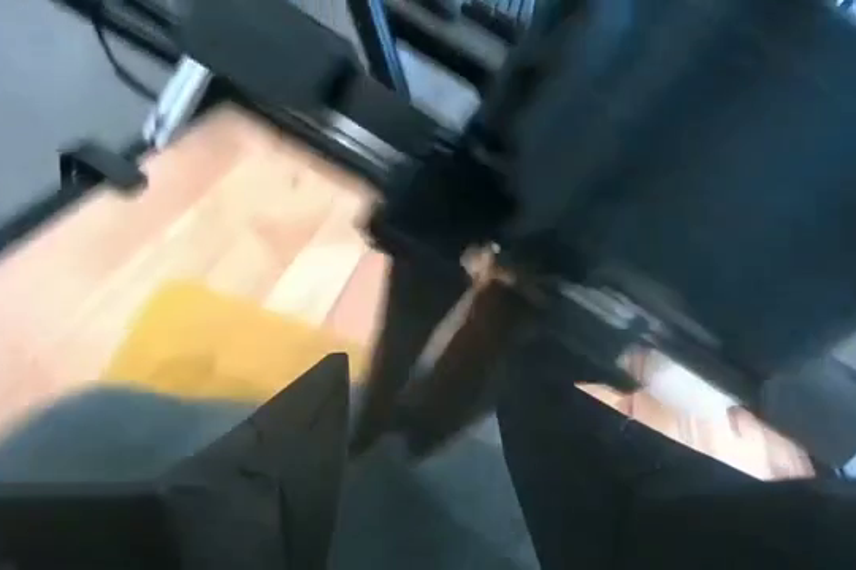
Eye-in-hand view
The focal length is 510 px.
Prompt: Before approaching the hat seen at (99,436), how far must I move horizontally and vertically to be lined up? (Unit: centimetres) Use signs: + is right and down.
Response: -16.7, 12.0

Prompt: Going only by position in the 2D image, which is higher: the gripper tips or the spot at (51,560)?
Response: the gripper tips

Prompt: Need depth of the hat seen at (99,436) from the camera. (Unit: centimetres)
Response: 28.2

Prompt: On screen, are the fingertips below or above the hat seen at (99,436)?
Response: above

